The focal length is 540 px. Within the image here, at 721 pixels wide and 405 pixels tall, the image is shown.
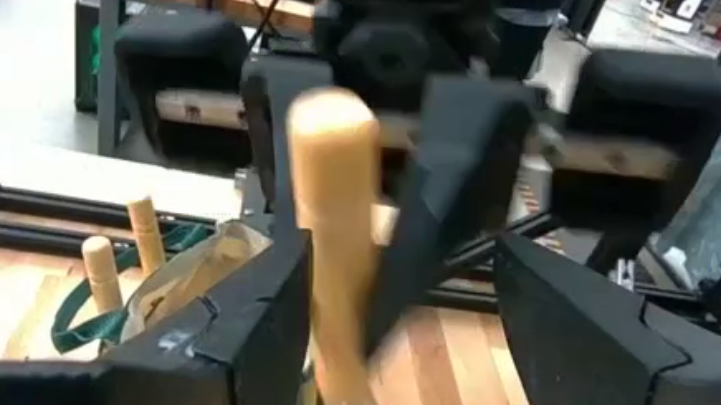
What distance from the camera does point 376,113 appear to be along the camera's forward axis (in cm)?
17.6

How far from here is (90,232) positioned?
57.5cm

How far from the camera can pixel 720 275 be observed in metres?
0.755

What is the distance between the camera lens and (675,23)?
4.828m

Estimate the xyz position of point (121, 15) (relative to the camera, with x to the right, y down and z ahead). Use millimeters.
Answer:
(-671, -524, 1464)

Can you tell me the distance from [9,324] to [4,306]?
23 millimetres

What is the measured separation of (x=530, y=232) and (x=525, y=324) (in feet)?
1.717

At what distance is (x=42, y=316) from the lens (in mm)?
490

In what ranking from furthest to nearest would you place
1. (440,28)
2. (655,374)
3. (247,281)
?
(440,28) → (247,281) → (655,374)

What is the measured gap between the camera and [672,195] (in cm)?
16.5

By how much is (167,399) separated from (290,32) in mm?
1515

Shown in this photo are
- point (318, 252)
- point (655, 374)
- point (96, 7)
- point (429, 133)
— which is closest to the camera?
point (655, 374)

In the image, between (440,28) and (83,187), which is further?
(83,187)

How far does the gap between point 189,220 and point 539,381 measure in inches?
23.18

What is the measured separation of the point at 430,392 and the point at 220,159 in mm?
418

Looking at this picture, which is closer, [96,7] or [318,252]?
[318,252]

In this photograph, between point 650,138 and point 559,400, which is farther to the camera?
point 650,138

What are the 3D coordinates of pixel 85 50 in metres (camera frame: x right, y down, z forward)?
(-1.115, -0.616, 2.116)

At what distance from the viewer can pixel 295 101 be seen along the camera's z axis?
15.1 centimetres

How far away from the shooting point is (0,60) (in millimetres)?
2461

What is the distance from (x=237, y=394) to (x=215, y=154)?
149mm

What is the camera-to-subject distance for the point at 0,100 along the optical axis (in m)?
2.208

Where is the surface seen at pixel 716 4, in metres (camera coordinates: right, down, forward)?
(3.183, -1.773, 4.666)
